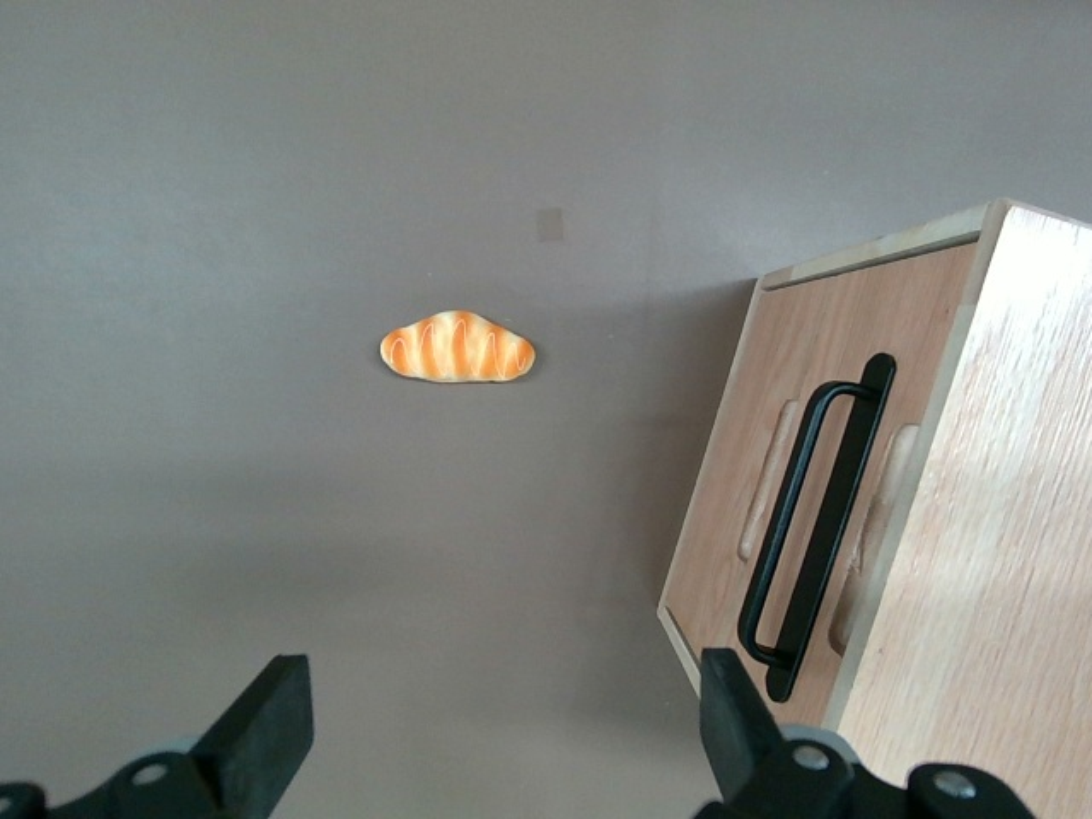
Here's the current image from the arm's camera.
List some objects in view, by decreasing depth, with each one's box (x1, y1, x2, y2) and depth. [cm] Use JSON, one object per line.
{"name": "orange toy bread", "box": [380, 311, 536, 382], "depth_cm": 57.7}
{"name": "wooden cabinet", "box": [659, 201, 1092, 816], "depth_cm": 31.2}

